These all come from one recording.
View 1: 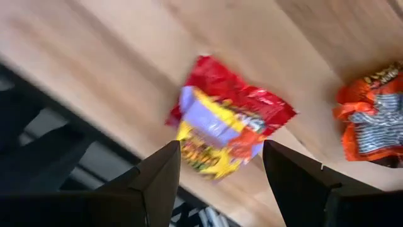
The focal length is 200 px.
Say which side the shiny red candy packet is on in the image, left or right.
Right
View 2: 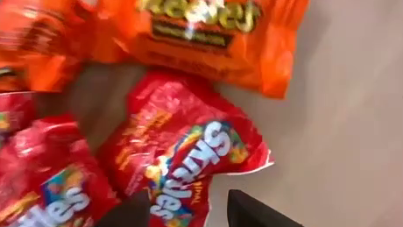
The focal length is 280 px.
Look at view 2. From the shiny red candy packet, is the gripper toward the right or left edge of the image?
Right
